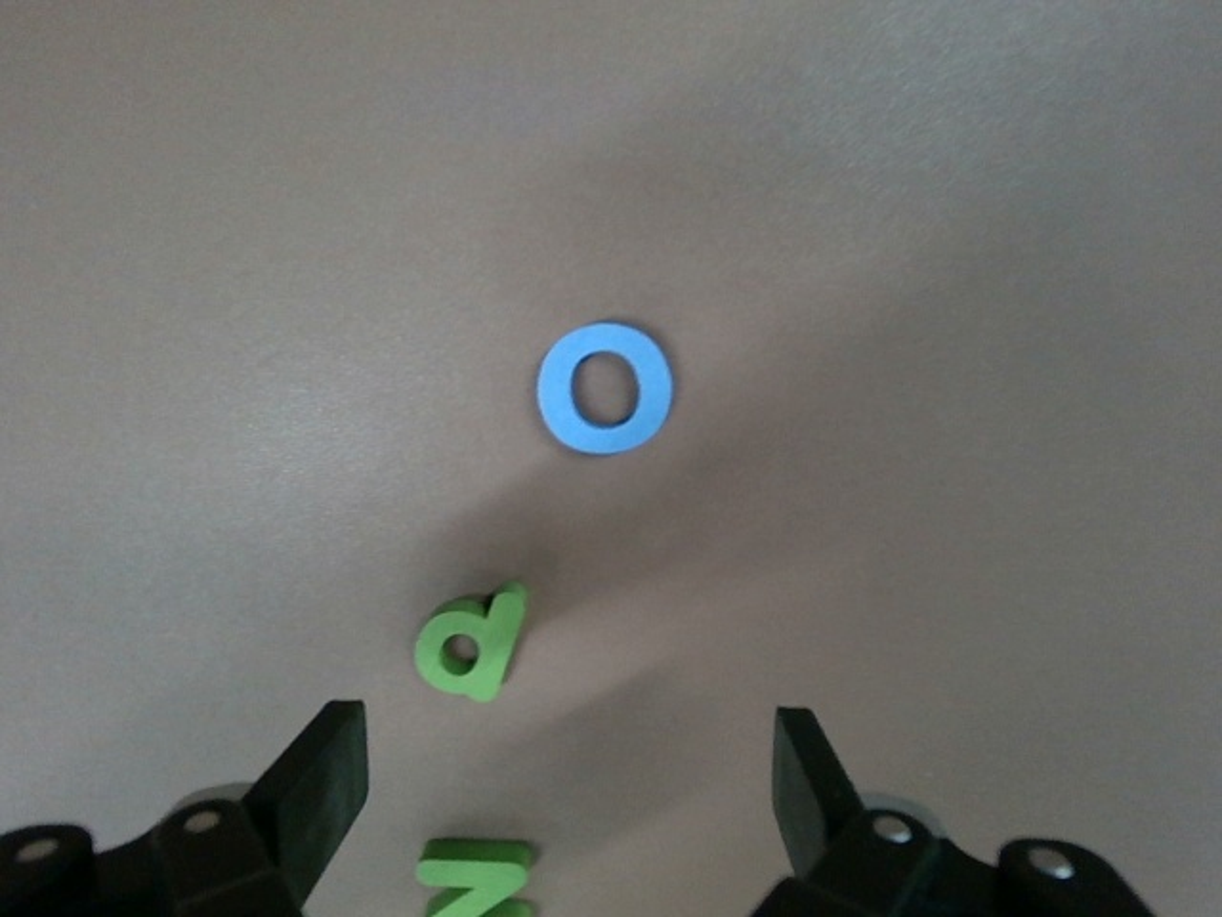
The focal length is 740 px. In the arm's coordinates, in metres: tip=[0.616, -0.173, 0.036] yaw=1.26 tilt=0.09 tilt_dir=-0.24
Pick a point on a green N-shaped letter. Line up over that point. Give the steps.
Green N-shaped letter: pixel (482, 874)
Where the gripper would land: (578, 669)
Error right in the image ≈ -0.028 m
Error up in the image ≈ -0.059 m
Image right, in the arm's axes = (cos(yaw), sin(yaw)) = (cos(1.26), sin(1.26)) = (0.306, 0.952)
Image up, in the arm's axes = (-sin(yaw), cos(yaw)) = (-0.952, 0.306)
Move = error right × image right + error up × image up = -0.028 × (0.306, 0.952) + (-0.059) × (-0.952, 0.306) = (0.048, -0.045) m
New position = tip + move = (0.616, -0.173) + (0.048, -0.045) = (0.664, -0.218) m
Length of the move = √(0.048² + (-0.045)²) = 0.066 m
Already lined up (within 0.02 m)? 0.066 ≥ 0.02, so no
